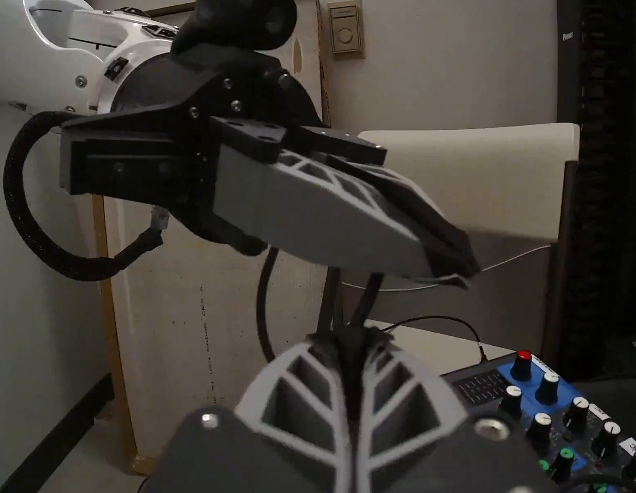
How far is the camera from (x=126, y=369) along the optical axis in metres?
1.104

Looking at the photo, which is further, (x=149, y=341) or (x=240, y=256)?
(x=149, y=341)

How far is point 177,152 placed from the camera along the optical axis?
0.468ft

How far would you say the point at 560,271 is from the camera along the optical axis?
65.3 cm

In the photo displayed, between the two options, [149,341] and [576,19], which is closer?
[576,19]

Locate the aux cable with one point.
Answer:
(365, 303)

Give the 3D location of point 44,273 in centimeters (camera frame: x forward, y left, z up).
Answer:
(111.4, 78.7, -8.0)

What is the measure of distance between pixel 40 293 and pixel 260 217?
1.243 metres

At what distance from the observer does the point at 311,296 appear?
39.06 inches

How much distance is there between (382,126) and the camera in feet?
3.377

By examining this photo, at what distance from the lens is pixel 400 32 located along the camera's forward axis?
0.951 meters

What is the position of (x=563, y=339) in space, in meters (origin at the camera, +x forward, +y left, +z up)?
(1.003, -0.661, -0.255)

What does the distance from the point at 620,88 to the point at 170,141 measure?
1.042 m

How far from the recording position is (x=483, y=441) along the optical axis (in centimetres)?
6.8

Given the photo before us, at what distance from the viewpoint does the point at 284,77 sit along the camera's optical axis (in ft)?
0.550

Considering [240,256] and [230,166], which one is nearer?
[230,166]

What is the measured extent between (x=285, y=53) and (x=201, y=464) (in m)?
0.988

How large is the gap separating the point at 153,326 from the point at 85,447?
0.518 meters
